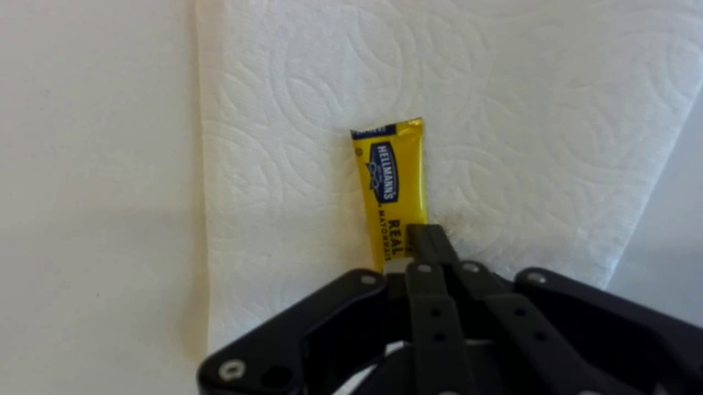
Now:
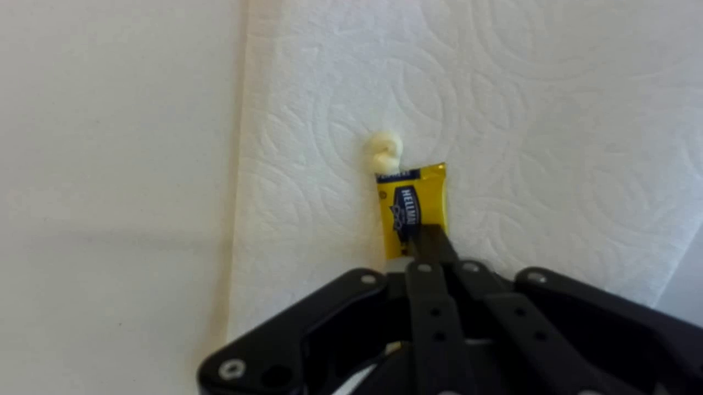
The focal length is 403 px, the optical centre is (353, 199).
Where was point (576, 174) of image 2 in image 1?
[542, 114]
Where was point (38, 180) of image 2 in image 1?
[4, 159]
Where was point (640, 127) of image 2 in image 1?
[602, 58]
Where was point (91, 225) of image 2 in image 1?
[63, 200]
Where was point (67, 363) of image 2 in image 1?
[58, 339]
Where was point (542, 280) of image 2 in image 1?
on the gripper
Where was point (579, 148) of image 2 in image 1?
[542, 86]
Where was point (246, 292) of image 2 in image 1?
[223, 257]
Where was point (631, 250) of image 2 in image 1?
[601, 188]
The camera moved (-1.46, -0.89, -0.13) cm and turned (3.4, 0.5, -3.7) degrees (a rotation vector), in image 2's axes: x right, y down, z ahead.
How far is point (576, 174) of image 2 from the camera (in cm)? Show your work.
In image 1: (542, 114)
Lens distortion: small
With the camera's turn undone = (542, 114) rotated by (-3.4, -0.5, 3.7) degrees = (540, 151)
Parallax in x = 540 − 576 = -36 px
Pixels from centre = 540 − 353 = 187 px
Depth = (focal length × move right − pixels from centre × move ahead) ÷ parallax = (403 × (-1.46) − 187 × (-0.13)) ÷ (-36) = (-588.38 − (-24.31)) ÷ (-36) = -564.07 ÷ (-36) = 15.7 cm
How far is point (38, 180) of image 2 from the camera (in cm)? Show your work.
In image 1: (4, 159)
Lens distortion: small
With the camera's turn undone = (4, 159) rotated by (-3.4, -0.5, 3.7) degrees = (2, 160)
Parallax in x = 2 − 38 = -36 px
Pixels from centre = 2 − 353 = -351 px
Depth = (focal length × move right − pixels from centre × move ahead) ÷ parallax = (403 × (-1.46) − (-351) × (-0.13)) ÷ (-36) = (-588.38 − 45.63) ÷ (-36) = -634.01 ÷ (-36) = 17.6 cm
